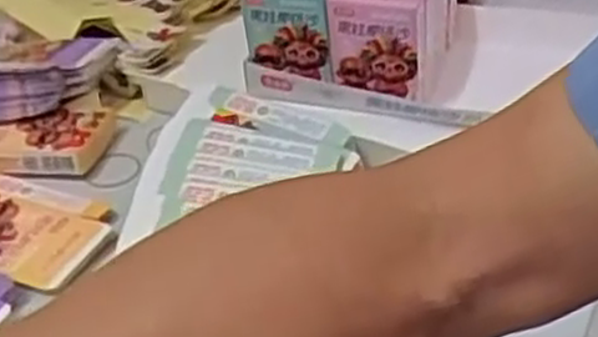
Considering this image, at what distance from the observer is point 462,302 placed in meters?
0.312

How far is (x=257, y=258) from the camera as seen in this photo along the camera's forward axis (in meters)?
0.290

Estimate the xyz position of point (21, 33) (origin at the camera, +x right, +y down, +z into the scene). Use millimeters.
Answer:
(-275, -135, 953)

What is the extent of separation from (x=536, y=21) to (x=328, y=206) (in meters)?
0.628

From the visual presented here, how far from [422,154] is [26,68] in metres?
0.530

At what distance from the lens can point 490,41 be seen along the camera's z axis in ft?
2.713

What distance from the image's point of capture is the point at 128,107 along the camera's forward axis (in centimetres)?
84.0

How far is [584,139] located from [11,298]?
17.27 inches

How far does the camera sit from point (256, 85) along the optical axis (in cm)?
76.8

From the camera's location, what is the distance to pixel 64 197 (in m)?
0.701

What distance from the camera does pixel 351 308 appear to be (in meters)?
0.297

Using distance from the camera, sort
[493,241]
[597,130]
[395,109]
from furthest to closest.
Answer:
[395,109]
[493,241]
[597,130]

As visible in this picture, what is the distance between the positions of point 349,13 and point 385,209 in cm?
39.2

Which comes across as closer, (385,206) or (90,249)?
(385,206)

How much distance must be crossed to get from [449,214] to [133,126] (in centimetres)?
54.8

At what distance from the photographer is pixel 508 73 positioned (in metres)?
0.818

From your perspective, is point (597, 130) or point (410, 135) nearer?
point (597, 130)

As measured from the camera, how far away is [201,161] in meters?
0.672

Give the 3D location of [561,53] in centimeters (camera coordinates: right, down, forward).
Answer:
(24.9, -11.0, 86.1)

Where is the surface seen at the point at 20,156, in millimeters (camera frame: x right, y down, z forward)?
(-215, -10, 747)

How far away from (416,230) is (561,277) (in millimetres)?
52

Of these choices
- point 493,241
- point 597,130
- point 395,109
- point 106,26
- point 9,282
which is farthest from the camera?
point 106,26

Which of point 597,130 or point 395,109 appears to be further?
point 395,109
